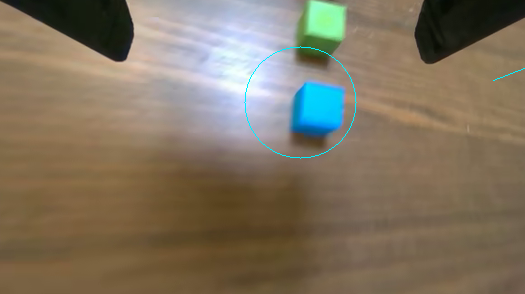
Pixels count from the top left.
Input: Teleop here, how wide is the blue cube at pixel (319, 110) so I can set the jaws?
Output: 31 mm
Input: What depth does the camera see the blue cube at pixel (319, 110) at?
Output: 185 mm
